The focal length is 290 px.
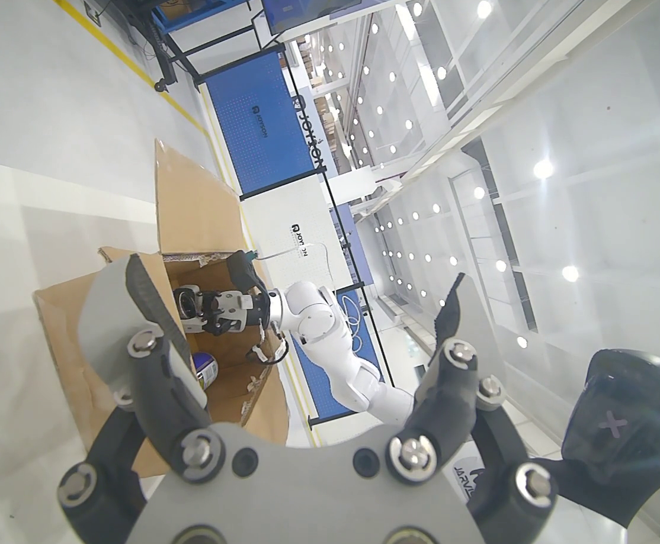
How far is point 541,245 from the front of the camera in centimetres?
458.8

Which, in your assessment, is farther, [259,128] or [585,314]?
[585,314]

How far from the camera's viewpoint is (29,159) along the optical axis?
0.884 meters

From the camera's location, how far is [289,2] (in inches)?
78.69

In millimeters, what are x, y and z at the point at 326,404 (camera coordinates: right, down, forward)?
(-49, 1640, 3557)

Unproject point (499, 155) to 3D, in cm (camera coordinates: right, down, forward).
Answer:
(285.2, -196.4, 479.8)

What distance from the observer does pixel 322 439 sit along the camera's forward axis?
3627 mm

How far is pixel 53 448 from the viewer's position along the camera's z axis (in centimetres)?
25.3

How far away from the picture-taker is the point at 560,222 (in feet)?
13.816

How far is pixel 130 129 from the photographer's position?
1589mm

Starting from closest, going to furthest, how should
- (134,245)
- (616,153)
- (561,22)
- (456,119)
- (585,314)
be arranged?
(134,245)
(561,22)
(616,153)
(585,314)
(456,119)

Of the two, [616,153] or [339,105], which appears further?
[339,105]

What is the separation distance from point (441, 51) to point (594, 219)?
3.552m

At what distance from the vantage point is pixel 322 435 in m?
3.618

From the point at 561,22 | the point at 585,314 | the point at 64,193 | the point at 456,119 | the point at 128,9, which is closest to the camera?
the point at 64,193

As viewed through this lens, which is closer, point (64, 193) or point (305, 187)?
point (64, 193)

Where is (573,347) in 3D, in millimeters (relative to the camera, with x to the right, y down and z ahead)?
(3800, 1182, 4495)

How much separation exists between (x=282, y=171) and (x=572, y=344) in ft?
16.685

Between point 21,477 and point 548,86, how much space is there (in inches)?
218.02

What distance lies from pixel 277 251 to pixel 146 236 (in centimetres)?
277.2

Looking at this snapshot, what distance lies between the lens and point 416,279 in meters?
7.443

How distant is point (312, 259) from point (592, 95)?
398.2cm

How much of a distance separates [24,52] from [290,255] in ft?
8.395
